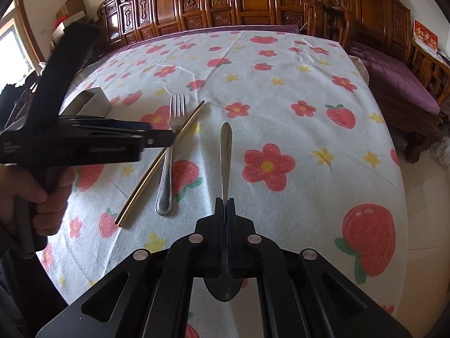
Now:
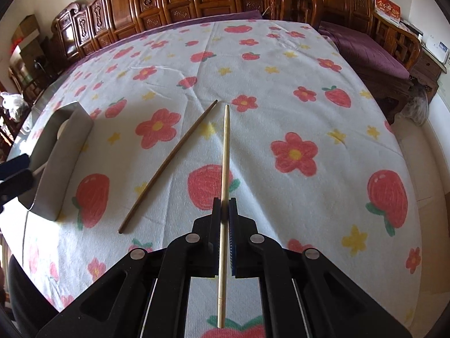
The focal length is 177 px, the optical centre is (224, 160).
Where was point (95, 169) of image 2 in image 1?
hidden
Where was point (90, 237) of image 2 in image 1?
[79, 198]
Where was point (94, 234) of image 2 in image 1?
[82, 197]
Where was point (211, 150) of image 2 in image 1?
[190, 148]
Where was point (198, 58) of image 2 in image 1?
[214, 64]
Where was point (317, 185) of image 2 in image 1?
[279, 202]
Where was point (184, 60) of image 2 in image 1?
[201, 64]
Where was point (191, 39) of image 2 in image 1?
[216, 45]
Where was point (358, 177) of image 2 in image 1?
[335, 205]
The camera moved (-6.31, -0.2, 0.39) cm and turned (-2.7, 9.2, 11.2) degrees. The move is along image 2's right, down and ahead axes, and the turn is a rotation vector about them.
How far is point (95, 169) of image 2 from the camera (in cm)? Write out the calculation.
Match in image 1: hidden, so can't triangulate
Depth by eye ≈ 20.7 cm
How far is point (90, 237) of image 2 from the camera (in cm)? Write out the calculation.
Match in image 1: (79, 198)
Lens distortion: too large to triangulate
Depth by eye ≈ 15.7 cm
